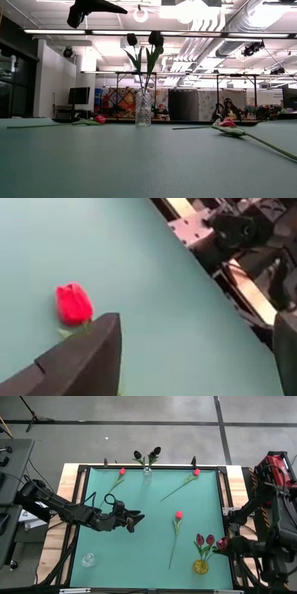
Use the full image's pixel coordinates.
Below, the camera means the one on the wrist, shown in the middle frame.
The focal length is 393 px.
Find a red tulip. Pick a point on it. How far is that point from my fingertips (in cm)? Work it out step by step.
Where the fingertips would meet: at (203, 333), depth ≈ 11.0 cm
Red tulip: at (74, 303), depth ≈ 40.5 cm
Ahead = object depth − fingertip depth = 40.5 − 11.0 = 29.5 cm
Right of the fingertips ≈ -10.6 cm
Down from the fingertips ≈ 2.1 cm
Straight-line distance = √(ahead² + right² + down²) = √(29.5² + (-10.6)² + 2.1²) = 31.4 cm
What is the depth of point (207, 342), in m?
0.548
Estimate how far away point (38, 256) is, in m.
0.439
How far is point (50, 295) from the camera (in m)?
0.417
